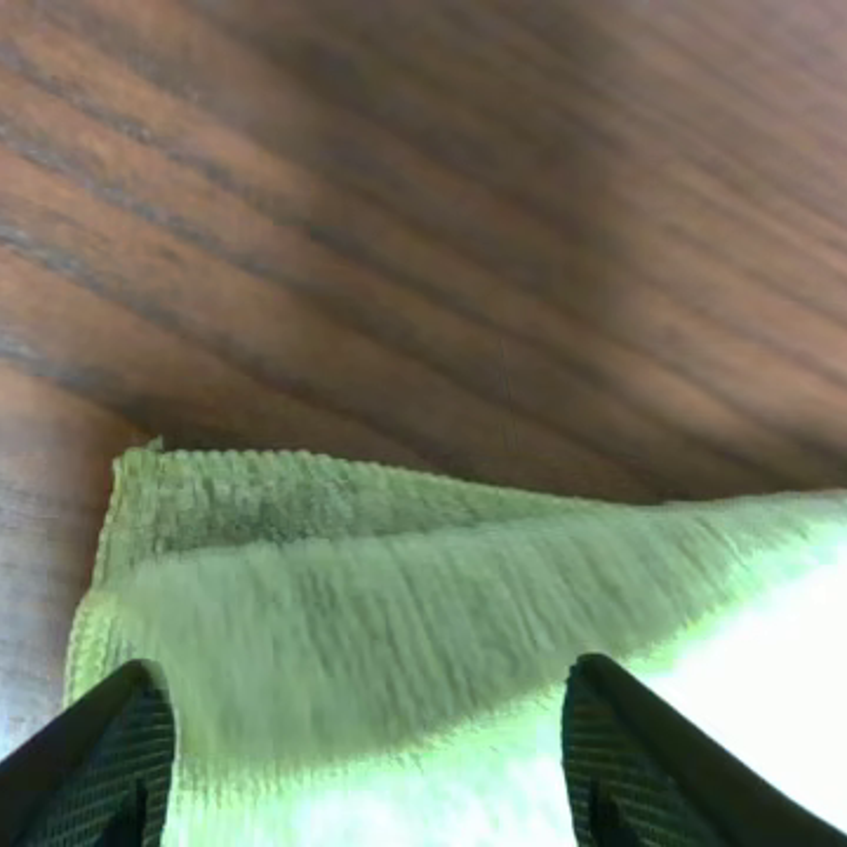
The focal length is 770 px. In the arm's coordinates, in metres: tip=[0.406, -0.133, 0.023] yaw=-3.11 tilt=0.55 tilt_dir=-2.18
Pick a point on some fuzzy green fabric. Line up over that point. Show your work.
Fuzzy green fabric: at (361, 608)
Going straight down, the gripper lands at: (284, 630)
Offset right in the picture ≈ 0.013 m
Offset up in the picture ≈ 0.003 m
Picture right, in the arm's axes = (cos(yaw), sin(yaw)) = (cos(-3.11), sin(-3.11)) = (-1.000, -0.032)
Picture up, in the arm's axes = (-sin(yaw), cos(yaw)) = (0.032, -1.000)
Move = offset right · picture right + offset up · picture up = 0.013 · (-1.000, -0.032) + 0.003 · (0.032, -1.000) = (-0.013, -0.003) m
Target = tip + move = (0.406, -0.133) + (-0.013, -0.003) = (0.393, -0.136) m
Distance to move = √((-0.013)² + (-0.003)²) = 0.013 m
Lined up to begin with (within 0.02 m)? 0.013 < 0.02, so yes
